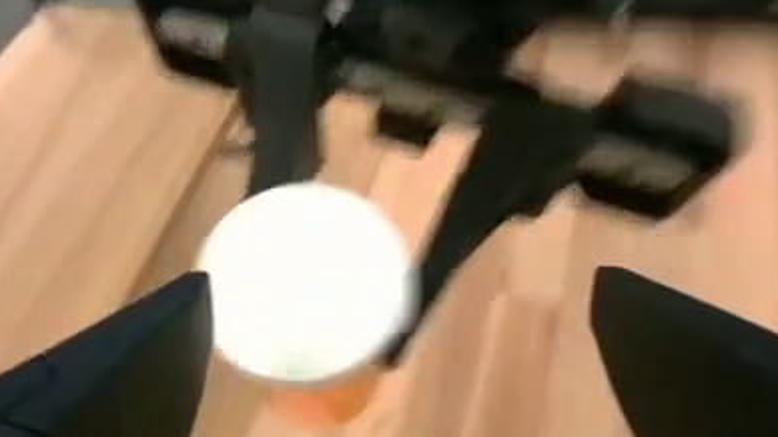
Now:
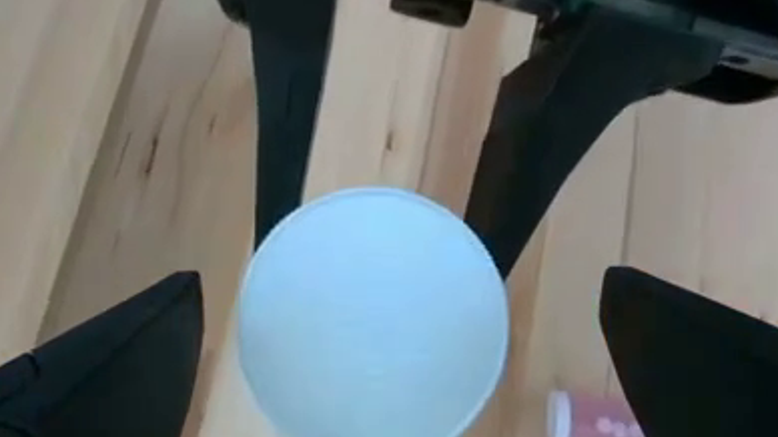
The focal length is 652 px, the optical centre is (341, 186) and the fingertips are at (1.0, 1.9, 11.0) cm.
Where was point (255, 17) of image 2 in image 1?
[261, 106]
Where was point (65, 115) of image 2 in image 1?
[122, 236]
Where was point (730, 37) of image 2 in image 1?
[603, 137]
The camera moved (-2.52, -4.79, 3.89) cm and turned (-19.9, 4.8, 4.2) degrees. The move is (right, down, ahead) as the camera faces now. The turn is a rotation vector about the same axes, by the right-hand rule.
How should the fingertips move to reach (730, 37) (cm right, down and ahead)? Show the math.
Same point in image 1: (603, 137)
Lens distortion: small
Corrected for the turn = (603, 137) rotated by (19.9, -4.8, -4.2) degrees = (550, -121)
Shift in x = 550 - 730 = -180 px
Pixels from centre = 550 - 341 = 209 px
Depth = (focal length · move right - pixels from centre · move ahead) / shift = (652 · (-2.52) - 209 · 3.89) / (-180) = (-1643.04 - 813.01) / (-180) = -2456.05 / (-180) = 13.6 cm
Right of the camera = (x - centre x) · depth / focal length = (730 - 341) · 13.6 / 652 = 8.1 cm
Down from the camera = (y - centre y) · depth / focal length = (37 - 186) · 13.6 / 652 = -3.1 cm
Offset = (right, down, depth) - fingertips = (8.1, -3.1, 13.6) - (1.0, 1.9, 11.0) = (7.1, -5.0, 2.6) cm
Is that point where the fingertips would close? no
